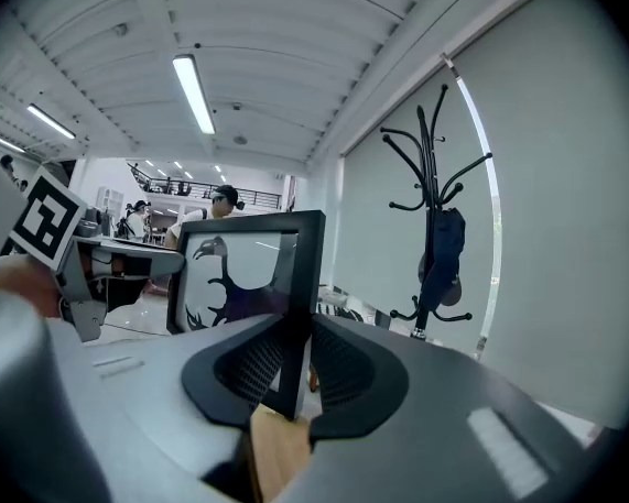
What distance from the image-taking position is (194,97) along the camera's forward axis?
1.02 metres

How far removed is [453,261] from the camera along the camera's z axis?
0.34m

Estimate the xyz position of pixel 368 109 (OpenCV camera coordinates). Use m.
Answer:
(0.582, -1.434, 1.328)

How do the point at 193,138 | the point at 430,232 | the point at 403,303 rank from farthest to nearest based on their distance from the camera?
the point at 193,138 → the point at 403,303 → the point at 430,232

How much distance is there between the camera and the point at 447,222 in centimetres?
37.6

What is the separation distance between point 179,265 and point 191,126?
10.449ft

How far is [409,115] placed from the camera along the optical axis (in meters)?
1.02

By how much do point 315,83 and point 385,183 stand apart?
132.3cm

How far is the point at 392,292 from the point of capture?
1214 millimetres

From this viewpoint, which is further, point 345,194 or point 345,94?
point 345,194

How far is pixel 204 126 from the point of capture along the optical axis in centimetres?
150.5

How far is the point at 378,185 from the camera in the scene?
57.76 inches

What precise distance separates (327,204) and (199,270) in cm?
217.4

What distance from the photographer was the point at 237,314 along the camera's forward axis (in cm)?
13.2

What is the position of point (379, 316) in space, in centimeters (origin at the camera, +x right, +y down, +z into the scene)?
(55.7, 56.0, 135.7)

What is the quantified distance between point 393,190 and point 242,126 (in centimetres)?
235.2

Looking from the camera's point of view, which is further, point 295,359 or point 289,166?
point 289,166

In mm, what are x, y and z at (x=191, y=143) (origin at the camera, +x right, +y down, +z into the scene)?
(-2348, -2038, 2308)

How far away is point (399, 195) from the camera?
1209 millimetres

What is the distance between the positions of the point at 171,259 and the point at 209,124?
7.780 ft

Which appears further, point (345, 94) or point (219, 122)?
point (219, 122)

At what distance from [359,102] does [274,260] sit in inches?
79.85

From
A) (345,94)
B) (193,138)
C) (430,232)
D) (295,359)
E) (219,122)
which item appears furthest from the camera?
(193,138)
